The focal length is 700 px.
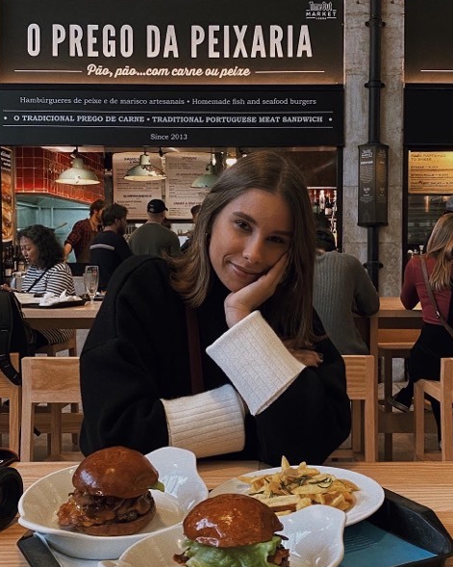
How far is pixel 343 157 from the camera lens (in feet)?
24.2

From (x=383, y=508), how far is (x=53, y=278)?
463cm

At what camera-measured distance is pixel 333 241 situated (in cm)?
482

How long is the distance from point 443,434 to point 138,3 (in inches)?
238

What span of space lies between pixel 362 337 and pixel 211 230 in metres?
3.17

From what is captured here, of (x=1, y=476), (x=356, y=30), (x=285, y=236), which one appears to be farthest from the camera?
(x=356, y=30)

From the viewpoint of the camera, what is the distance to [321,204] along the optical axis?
29.2 feet

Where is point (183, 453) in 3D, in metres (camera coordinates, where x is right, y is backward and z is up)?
(-0.08, -1.35, -0.33)

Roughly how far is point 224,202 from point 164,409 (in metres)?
0.54

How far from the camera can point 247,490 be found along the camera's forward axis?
1.30 m

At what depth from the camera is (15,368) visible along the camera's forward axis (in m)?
2.80

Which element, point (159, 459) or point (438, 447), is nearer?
point (159, 459)

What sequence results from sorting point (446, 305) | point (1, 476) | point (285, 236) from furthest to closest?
1. point (446, 305)
2. point (285, 236)
3. point (1, 476)

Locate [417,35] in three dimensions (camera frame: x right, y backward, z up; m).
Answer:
(2.02, -7.31, 2.62)

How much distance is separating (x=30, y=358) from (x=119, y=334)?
89 cm

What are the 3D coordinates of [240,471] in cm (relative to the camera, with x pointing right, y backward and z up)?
(3, -157, -42)

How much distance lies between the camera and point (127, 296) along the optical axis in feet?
5.59

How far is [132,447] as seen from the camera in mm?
1540

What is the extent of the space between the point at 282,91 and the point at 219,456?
20.4 feet

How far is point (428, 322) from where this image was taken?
437cm

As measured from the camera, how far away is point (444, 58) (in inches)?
289

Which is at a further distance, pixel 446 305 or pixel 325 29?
pixel 325 29

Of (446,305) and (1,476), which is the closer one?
(1,476)
